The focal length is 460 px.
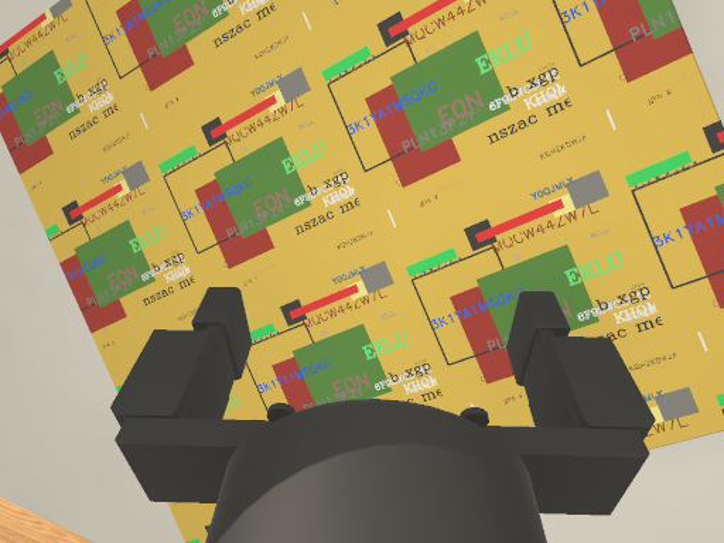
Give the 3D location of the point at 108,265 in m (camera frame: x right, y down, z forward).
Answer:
(-0.102, -0.003, 0.186)

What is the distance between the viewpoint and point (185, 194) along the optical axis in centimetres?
17.3

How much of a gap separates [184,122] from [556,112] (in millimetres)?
128

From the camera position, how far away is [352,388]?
0.549 feet

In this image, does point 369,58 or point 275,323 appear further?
point 275,323

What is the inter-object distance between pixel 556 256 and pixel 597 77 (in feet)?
0.177

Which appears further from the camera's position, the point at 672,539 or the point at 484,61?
the point at 672,539

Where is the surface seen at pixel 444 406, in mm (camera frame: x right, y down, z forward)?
(29, 47, 160)

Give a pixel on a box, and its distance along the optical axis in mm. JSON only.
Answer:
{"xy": [382, 191], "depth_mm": 155}

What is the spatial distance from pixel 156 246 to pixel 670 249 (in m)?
0.177

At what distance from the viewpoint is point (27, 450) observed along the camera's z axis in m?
0.268

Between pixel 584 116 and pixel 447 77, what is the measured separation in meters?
0.043

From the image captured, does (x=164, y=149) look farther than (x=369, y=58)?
Yes

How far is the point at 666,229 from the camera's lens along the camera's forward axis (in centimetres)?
13.7

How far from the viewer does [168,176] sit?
174 mm

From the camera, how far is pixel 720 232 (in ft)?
0.438

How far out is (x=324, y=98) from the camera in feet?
0.512

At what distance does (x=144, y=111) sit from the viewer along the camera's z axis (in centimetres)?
17.3
